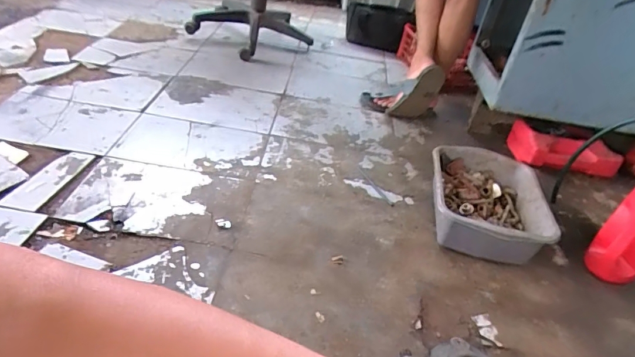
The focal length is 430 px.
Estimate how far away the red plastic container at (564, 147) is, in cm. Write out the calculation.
Edges: (507, 137), (620, 167)
Physical size ≈ 33.5 cm
Apparent size = √((620 - 507)² + (167 - 137)²) = 117 px
Distance from the camera = focal length · physical size / apparent size = 430 · 33.5 / 117 = 123.1 cm
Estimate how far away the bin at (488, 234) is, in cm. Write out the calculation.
Edges: (435, 230), (560, 230)
Physical size ≈ 30.8 cm
Apparent size = 560 - 435 = 125 px
Distance from the camera = focal length · physical size / apparent size = 430 · 30.8 / 125 = 106.0 cm
